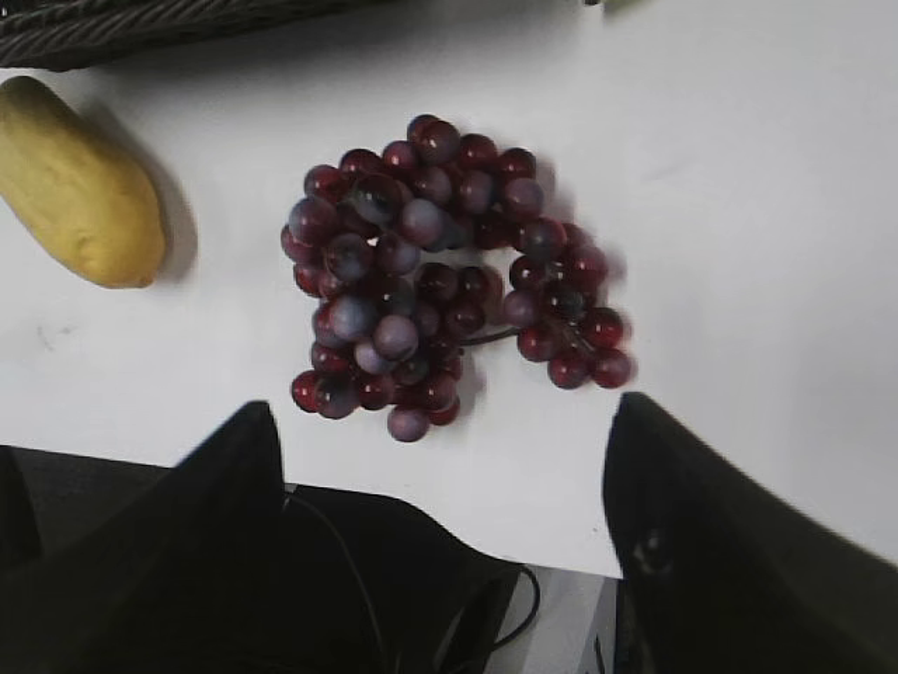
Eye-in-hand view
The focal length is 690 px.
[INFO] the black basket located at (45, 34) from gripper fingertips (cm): 23.7
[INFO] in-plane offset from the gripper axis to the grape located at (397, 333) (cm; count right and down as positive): -1.6, 4.4
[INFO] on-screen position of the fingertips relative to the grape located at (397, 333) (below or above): below
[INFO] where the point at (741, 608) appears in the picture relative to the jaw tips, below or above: below
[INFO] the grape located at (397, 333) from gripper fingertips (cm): 14.5
